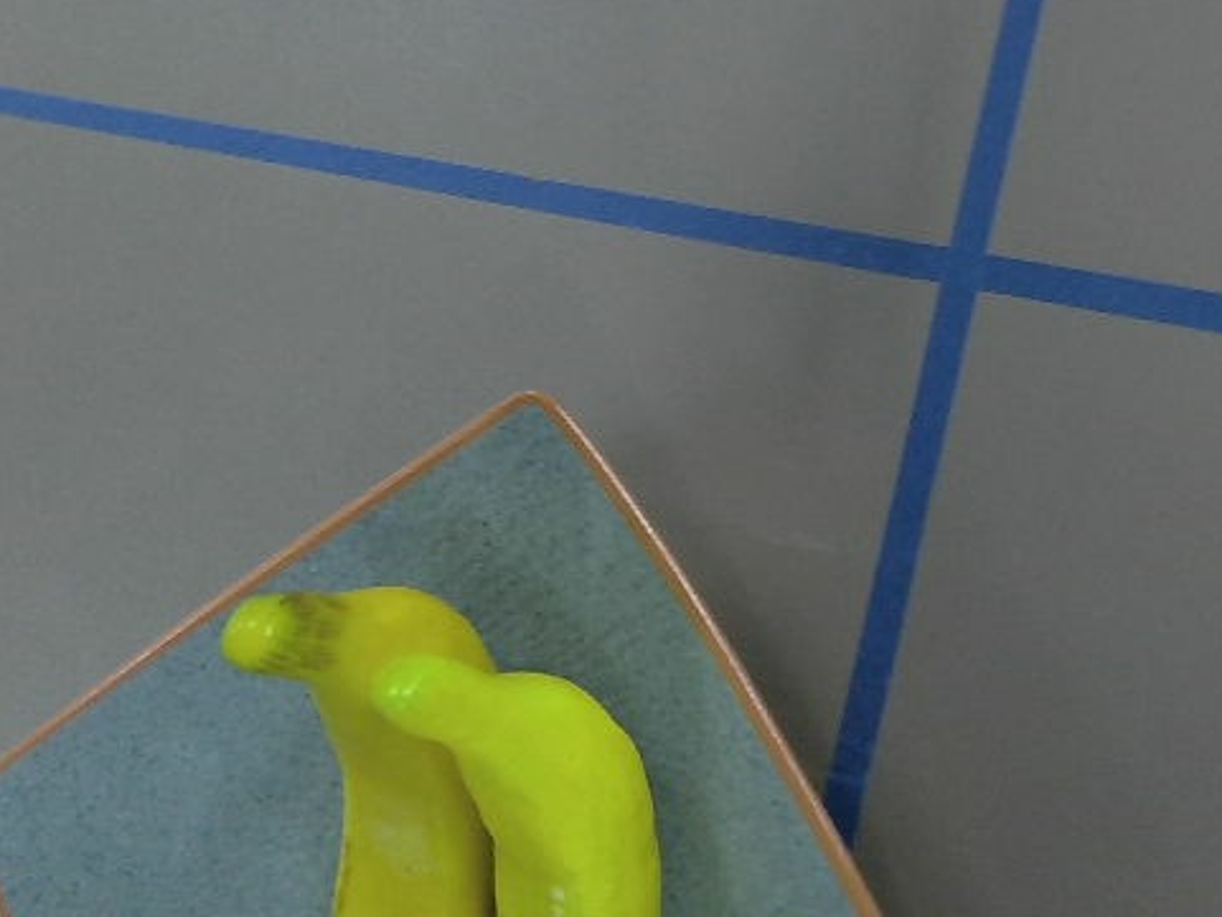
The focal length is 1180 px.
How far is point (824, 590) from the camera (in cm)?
31.9
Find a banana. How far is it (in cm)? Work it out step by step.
Position in the image: (552, 770)
Opposite edges: (481, 814), (621, 732)
Size in the image = √((621 − 481)² + (814 − 732)²) = 162 px
Actual size ≈ 3.4 cm
Distance = focal length × actual size ÷ size in the image = 1180 × 3.4 ÷ 162 = 24.8 cm
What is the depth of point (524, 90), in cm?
37.3
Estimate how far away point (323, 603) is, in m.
0.24
